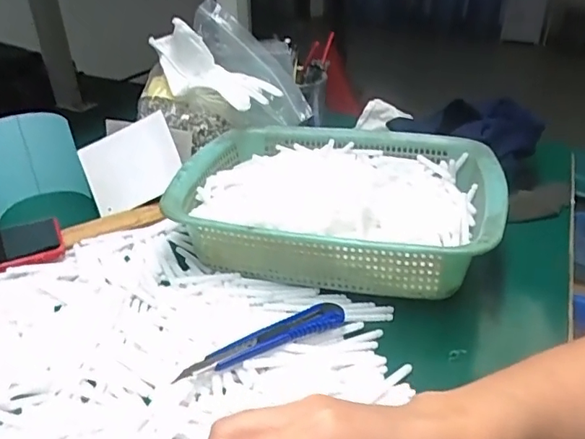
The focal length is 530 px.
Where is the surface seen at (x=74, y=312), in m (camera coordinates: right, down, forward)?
(-0.187, 0.079, 0.451)

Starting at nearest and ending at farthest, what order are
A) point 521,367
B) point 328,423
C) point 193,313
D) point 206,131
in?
point 328,423, point 521,367, point 193,313, point 206,131

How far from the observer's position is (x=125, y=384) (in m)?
0.382

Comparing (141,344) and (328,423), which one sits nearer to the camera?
(328,423)

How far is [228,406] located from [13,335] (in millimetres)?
196

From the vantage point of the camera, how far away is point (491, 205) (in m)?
0.446

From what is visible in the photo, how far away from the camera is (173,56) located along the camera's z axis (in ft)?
2.129

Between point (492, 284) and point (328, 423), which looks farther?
point (492, 284)

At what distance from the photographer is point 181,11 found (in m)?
0.804

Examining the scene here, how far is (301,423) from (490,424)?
107 millimetres

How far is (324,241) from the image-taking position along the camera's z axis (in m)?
0.420

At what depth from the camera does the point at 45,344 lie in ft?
1.369

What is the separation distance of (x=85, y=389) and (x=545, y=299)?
397 millimetres

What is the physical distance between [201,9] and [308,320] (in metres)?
0.429

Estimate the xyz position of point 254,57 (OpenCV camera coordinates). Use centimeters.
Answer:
(-4.7, -20.3, 66.0)

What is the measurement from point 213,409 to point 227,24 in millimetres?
464

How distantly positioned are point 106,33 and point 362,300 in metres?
0.735

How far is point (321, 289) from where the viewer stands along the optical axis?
0.469 m

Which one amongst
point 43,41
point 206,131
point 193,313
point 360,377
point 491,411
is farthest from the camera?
point 43,41

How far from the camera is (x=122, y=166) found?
1.925 feet

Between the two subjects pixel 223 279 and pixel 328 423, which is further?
pixel 223 279

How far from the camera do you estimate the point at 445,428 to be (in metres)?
0.265

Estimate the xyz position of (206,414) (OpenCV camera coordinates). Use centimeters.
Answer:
(-5.9, 13.4, 36.1)
